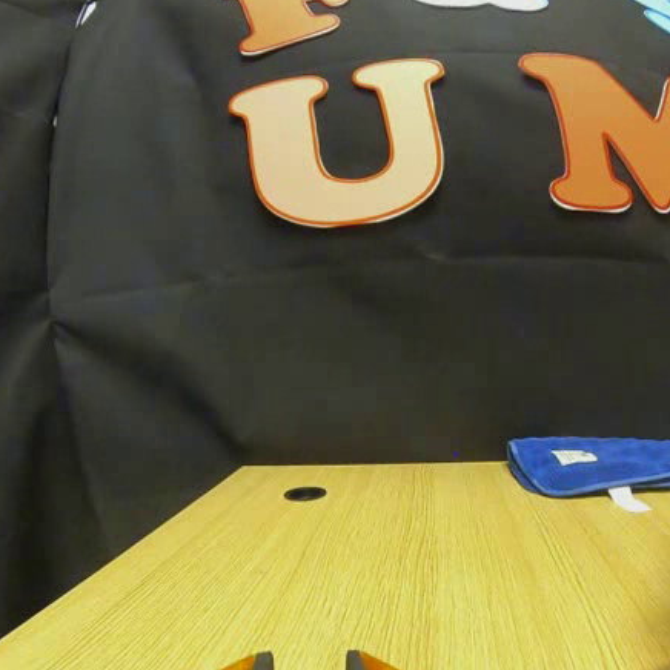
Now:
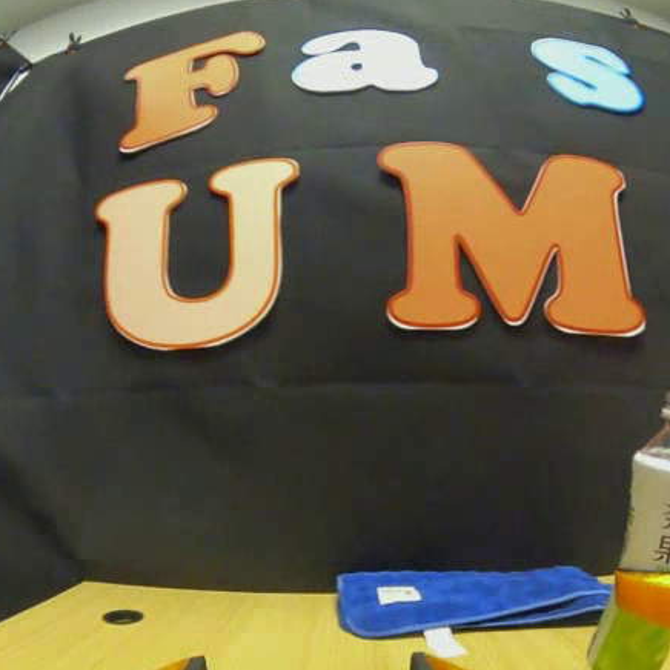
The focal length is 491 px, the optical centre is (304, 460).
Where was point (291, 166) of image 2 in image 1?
[434, 65]
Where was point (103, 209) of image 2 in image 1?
[237, 104]
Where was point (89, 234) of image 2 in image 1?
[223, 128]
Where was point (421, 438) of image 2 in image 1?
[587, 313]
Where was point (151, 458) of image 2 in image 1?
[322, 335]
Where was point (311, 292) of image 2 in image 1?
[474, 173]
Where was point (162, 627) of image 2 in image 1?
[350, 499]
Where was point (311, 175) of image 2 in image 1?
[456, 74]
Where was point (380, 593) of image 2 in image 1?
[557, 456]
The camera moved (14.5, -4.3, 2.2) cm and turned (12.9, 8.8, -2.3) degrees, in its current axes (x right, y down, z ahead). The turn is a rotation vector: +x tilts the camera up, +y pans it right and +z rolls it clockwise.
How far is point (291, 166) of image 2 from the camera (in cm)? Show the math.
Same point in image 1: (434, 65)
Lens distortion: too large to triangulate
Depth by eye ≈ 60.3 cm
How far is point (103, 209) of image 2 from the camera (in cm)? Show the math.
Same point in image 1: (237, 104)
Lens distortion: too large to triangulate
Depth by eye ≈ 65.6 cm
